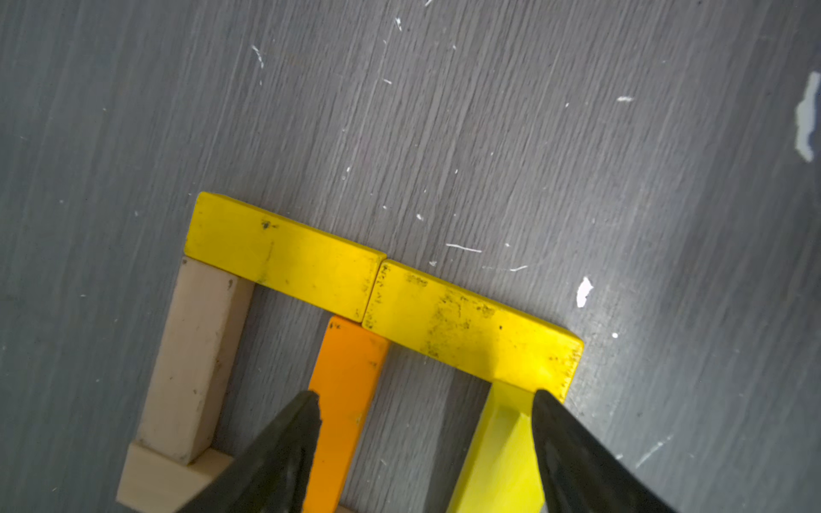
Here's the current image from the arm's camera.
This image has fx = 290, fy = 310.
- how far is the orange plank at (347, 377) off the gripper centerline, left or right? Measure in centimetres.
- 3.1 cm to the left
- how far is the bright yellow plank at (497, 443) off the gripper centerline, left or right? Measure in centimetres.
- 3.2 cm to the right
- how far is the tan plank at (196, 355) off the gripper centerline, left or right? Measure in centimetres.
- 10.2 cm to the left
- How far is the orange plank at (347, 377) from me, looking through this camera? Measure in centimetres.
- roughly 12.5 cm
- Along the direction of approach, how far does the tan plank at (196, 355) lie ahead of the tips? Measure in centimetres.
- roughly 3.4 cm
